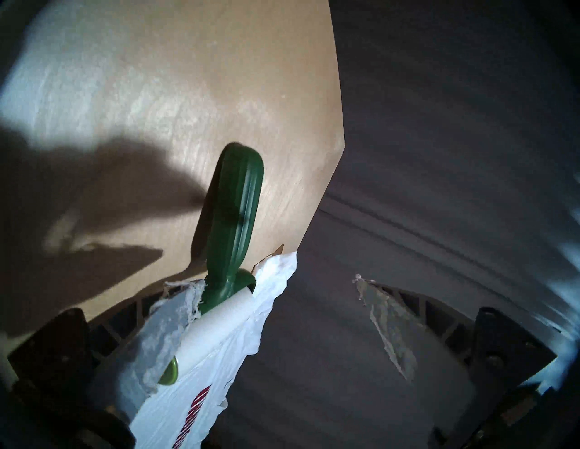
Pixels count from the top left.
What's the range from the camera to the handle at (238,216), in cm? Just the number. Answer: 14.1
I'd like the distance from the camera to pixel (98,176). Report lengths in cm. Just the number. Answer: 7.7
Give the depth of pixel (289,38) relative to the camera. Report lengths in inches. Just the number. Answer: 5.5
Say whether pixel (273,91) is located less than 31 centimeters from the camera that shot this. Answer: Yes
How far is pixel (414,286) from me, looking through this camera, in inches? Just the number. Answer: 37.6
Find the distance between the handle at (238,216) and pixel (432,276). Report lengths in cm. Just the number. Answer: 107.8
